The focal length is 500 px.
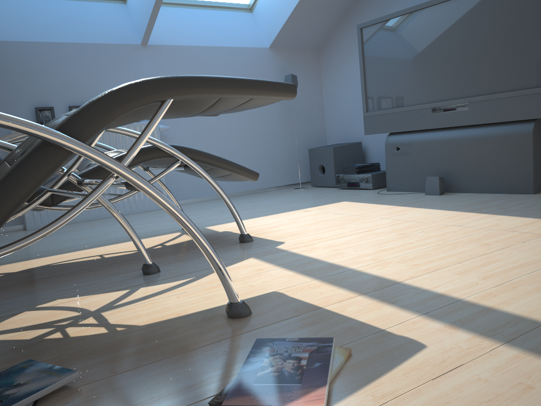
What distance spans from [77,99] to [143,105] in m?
3.21

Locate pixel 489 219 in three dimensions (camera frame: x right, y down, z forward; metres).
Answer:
(1.14, 0.08, 2.60)

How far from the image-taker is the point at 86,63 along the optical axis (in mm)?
4237

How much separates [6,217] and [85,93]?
3.37 metres

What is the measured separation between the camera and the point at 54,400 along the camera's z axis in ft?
3.45

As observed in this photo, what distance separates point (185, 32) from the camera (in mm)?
4804

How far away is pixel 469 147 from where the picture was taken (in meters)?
3.63

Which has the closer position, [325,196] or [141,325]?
[141,325]

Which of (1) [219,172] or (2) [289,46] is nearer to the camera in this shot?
(1) [219,172]

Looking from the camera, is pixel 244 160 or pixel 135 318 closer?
pixel 135 318

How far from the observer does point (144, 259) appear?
209cm

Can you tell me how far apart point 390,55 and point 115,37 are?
2396 mm

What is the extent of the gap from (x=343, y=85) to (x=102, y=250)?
348 cm

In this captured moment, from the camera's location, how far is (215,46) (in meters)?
4.89

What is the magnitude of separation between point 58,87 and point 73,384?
3.56 m

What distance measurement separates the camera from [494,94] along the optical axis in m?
3.46

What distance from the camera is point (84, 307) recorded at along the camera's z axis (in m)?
1.70

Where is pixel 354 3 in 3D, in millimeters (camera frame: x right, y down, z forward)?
(848, -2020, 5045)

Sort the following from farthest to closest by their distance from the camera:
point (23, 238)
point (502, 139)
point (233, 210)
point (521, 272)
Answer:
1. point (502, 139)
2. point (233, 210)
3. point (521, 272)
4. point (23, 238)

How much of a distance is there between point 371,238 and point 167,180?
8.97 feet

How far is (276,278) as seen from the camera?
185 centimetres

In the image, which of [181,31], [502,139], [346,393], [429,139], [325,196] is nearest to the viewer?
[346,393]

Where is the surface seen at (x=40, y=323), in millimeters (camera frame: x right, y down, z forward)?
(-736, 385, 1577)
